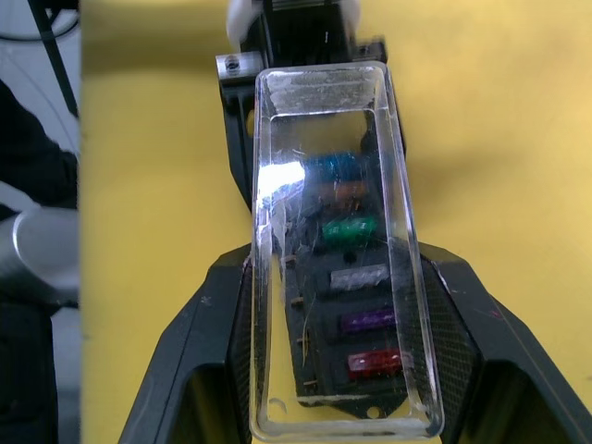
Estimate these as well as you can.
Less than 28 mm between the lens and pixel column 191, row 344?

no

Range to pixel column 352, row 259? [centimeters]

~9.2 cm

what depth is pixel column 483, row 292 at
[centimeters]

~7.1 cm

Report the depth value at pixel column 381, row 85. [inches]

~3.9 in

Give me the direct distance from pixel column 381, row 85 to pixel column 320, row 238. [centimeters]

~4.6 cm

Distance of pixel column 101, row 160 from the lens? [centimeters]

~18.1 cm

